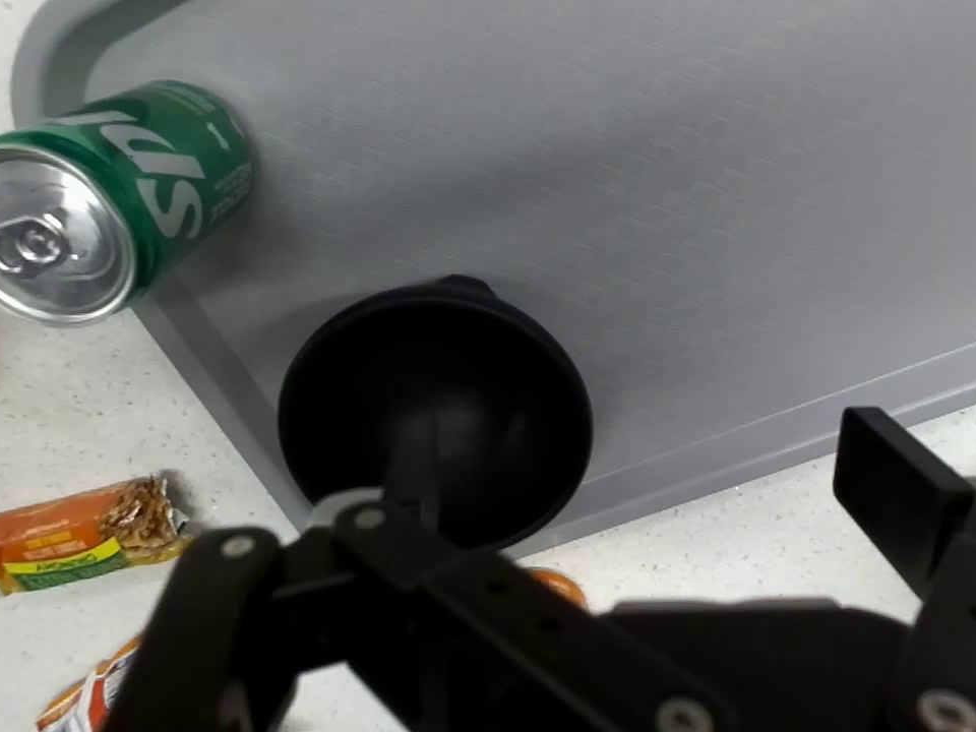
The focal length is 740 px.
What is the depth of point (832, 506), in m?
0.38
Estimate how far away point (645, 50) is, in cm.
28.1
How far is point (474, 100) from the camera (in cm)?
29.0
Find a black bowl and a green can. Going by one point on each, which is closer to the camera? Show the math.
Black bowl: at (431, 377), depth ≈ 32.9 cm
Green can: at (87, 194), depth ≈ 20.3 cm
Depths: 20.3 < 32.9
Closer to the camera: green can
